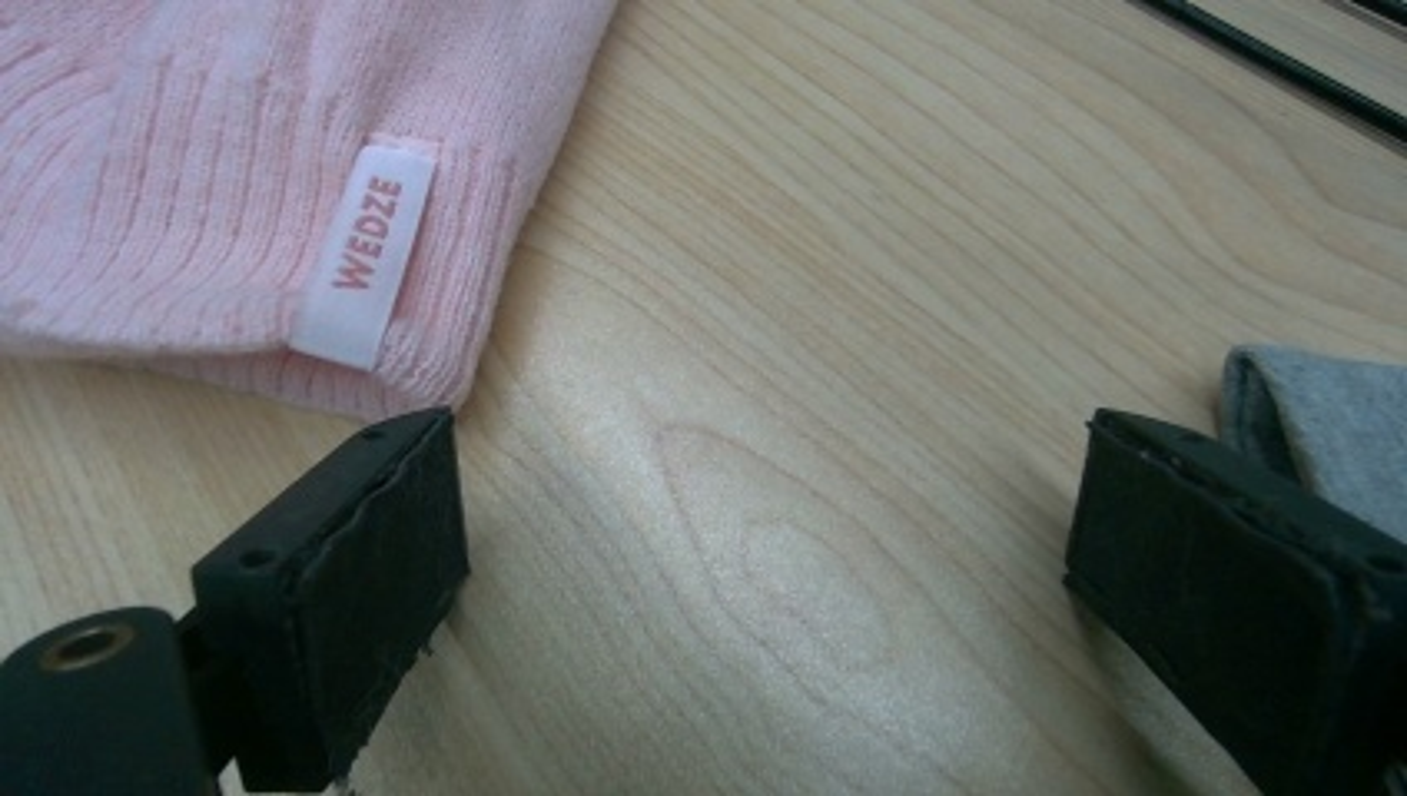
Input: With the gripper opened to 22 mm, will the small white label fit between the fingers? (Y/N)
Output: Y
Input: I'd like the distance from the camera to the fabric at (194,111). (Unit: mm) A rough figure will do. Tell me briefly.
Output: 105 mm, roughly.
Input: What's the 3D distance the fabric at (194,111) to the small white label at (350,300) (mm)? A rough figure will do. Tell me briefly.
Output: Approximately 42 mm.
